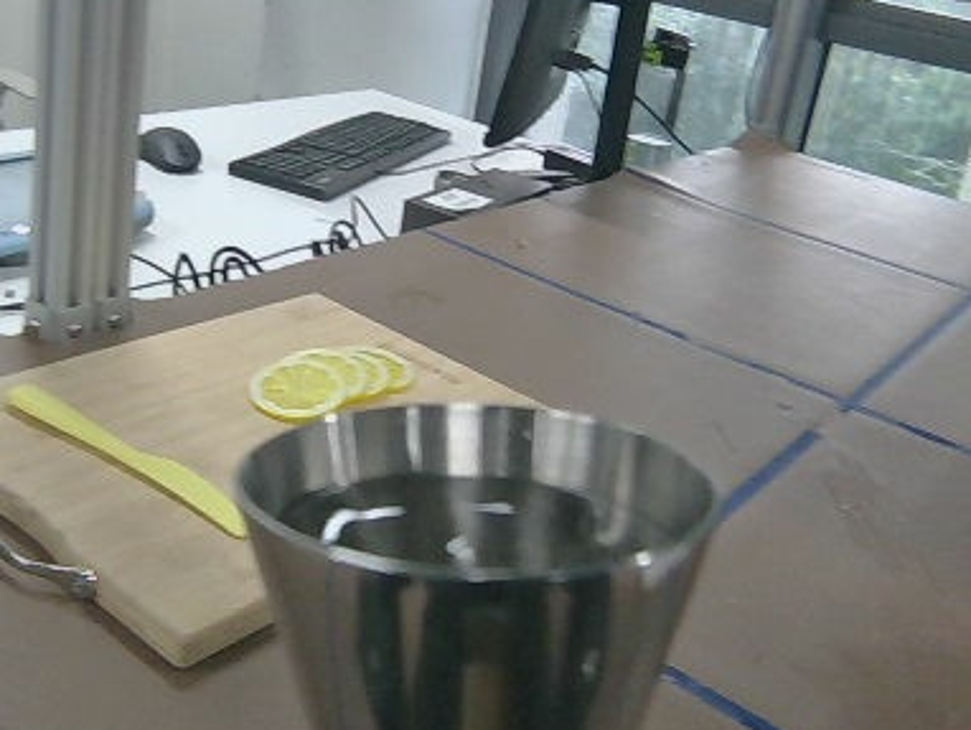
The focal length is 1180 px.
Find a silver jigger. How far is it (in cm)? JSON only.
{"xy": [527, 632], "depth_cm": 9.8}
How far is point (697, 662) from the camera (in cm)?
55.7
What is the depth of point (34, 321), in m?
0.75
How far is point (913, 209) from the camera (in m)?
1.46
